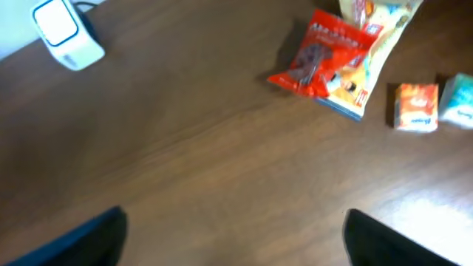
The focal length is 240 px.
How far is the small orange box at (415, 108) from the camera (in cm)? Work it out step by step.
Real size ≈ 7.7 cm
Edges: (415, 84), (415, 131)
Size in the image = 131 - 84 = 47 px
Distance from the camera = focal length · real size / size in the image = 240 · 7.7 / 47 = 39.3 cm
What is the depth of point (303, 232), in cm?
40.3
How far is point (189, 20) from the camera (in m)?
0.525
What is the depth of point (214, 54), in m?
0.496
